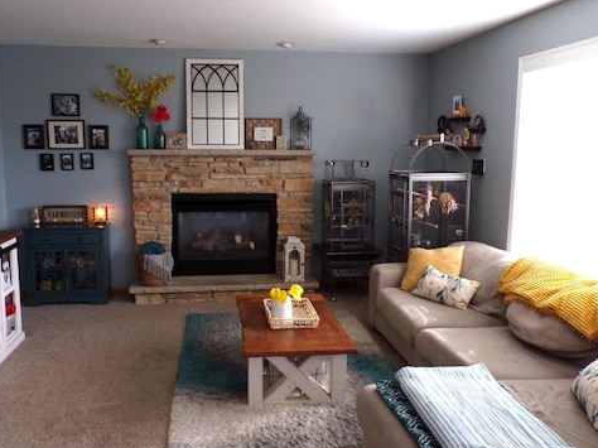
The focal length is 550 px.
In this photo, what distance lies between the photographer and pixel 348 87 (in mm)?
5632

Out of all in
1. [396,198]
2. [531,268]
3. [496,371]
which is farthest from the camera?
[396,198]

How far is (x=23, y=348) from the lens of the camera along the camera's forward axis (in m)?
4.03

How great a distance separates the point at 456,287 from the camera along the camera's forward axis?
154 inches

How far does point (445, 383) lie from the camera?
2.43 meters

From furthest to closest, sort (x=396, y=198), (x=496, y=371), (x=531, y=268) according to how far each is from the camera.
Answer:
1. (x=396, y=198)
2. (x=531, y=268)
3. (x=496, y=371)

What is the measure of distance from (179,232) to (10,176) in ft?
5.65

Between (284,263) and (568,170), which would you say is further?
(284,263)

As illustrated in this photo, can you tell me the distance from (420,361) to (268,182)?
2.63m

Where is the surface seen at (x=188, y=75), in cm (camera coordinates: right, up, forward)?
(-108, 146, 530)

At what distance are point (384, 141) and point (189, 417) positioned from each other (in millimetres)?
3670

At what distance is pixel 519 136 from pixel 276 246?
8.39ft

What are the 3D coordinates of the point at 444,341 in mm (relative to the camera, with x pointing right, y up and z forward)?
(832, -672, 3172)

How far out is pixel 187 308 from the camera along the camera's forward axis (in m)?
5.06

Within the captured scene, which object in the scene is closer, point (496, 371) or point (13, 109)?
point (496, 371)

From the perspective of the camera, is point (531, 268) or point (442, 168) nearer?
point (531, 268)

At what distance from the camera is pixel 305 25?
4263 millimetres

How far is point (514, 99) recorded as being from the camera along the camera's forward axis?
4166 millimetres

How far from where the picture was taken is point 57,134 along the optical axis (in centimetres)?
521

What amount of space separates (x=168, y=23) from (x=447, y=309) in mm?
2944

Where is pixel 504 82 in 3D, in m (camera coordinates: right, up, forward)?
(1.59, 1.10, 4.30)

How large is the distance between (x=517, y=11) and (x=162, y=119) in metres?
3.19

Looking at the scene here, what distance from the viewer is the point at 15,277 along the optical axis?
4.09 m
